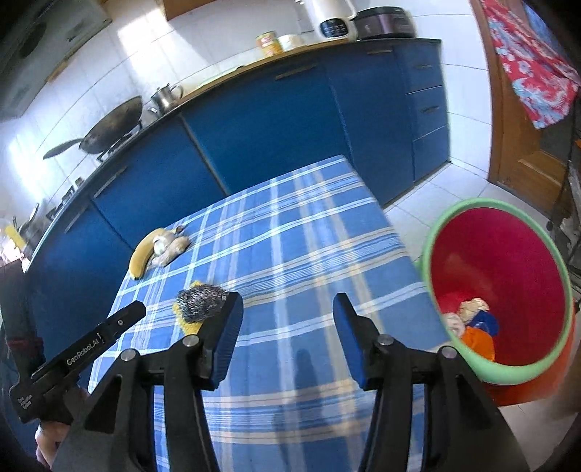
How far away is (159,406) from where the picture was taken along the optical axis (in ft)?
0.581

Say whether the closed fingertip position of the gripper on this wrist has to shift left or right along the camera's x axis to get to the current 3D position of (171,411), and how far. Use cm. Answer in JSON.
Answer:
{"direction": "left", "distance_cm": 3.4}

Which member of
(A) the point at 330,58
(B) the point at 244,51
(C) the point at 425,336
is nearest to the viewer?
(C) the point at 425,336

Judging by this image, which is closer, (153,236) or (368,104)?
(153,236)

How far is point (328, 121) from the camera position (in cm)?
67.4

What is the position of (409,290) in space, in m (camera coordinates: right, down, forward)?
(0.115, 0.048, 0.187)

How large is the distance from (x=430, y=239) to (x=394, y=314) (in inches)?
4.44

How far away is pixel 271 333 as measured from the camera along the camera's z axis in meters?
0.211

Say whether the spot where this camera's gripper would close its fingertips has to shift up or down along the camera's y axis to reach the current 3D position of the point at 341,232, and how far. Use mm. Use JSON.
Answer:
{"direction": "up", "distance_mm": 46}

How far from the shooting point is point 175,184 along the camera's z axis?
1.932ft

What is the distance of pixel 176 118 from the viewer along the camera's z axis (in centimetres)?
49.2

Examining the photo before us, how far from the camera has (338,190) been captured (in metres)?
0.338

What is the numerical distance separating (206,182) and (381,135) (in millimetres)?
702

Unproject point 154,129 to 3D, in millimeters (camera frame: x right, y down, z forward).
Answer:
(-372, -307, 477)

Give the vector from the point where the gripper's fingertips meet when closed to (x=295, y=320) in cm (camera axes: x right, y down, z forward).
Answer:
(0.5, 4.4, 8.4)

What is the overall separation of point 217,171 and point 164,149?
17.7 cm

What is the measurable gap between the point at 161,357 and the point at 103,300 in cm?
92.8

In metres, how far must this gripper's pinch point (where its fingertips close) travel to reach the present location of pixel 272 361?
0.100

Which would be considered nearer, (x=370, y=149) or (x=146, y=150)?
(x=146, y=150)

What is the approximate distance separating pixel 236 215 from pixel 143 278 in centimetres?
23.9

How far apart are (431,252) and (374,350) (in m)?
0.204

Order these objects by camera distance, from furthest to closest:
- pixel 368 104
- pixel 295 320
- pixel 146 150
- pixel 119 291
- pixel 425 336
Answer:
1. pixel 368 104
2. pixel 146 150
3. pixel 119 291
4. pixel 295 320
5. pixel 425 336

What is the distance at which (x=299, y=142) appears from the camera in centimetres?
67.9

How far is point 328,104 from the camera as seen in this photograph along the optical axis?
25.17 inches

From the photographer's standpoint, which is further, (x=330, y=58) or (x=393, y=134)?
(x=393, y=134)

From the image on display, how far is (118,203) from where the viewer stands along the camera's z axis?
529 mm

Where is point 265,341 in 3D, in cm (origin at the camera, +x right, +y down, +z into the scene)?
(-2.3, 10.1, 20.6)
